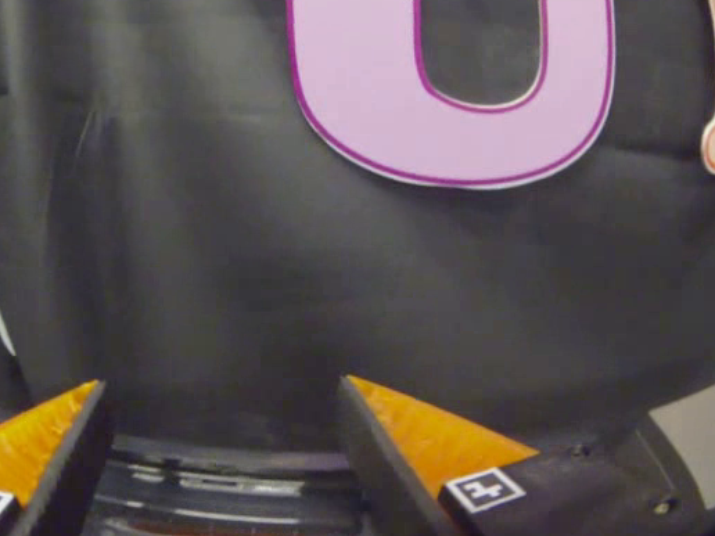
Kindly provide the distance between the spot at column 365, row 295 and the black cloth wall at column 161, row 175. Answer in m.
Approximately 0.211 meters.

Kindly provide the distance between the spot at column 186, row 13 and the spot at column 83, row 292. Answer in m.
Approximately 0.283 meters.

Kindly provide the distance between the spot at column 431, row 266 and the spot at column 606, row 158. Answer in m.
Approximately 0.189 meters.

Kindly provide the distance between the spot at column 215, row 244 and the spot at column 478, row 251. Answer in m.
Approximately 0.226 meters.

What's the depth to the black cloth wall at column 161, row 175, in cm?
Approximately 34.1 centimeters.

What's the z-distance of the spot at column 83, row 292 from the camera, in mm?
Approximately 326 millimeters.

